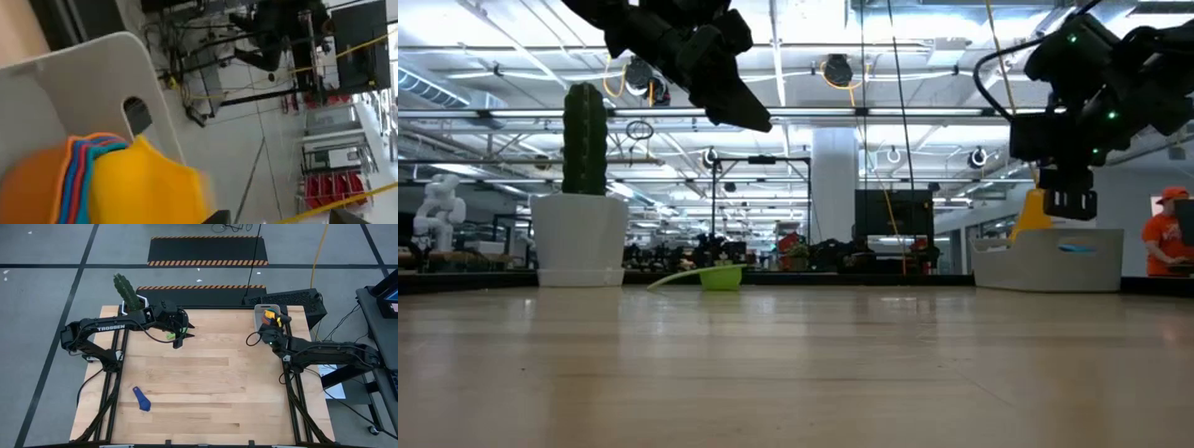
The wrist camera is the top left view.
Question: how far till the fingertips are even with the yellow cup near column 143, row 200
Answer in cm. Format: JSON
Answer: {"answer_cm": 6.4}

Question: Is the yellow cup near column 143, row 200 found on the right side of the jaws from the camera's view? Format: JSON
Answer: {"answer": false}

